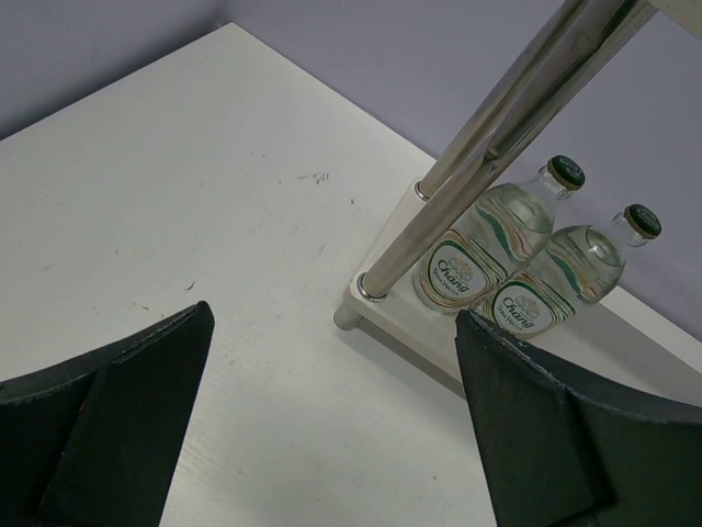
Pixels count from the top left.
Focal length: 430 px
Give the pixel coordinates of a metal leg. <472, 165>
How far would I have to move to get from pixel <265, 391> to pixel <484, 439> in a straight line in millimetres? 272
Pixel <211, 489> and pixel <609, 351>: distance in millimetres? 423
